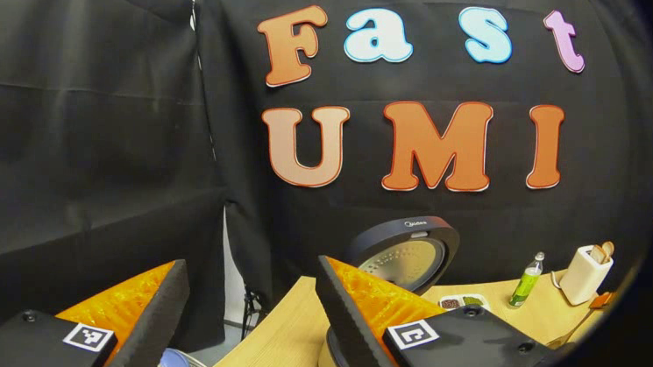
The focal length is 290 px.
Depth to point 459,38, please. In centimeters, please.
~73 cm
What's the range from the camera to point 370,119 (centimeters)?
~86 cm
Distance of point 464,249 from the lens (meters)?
~0.84 m
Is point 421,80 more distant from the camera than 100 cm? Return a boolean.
false
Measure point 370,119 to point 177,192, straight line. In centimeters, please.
~68 cm
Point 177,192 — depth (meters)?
~0.83 m
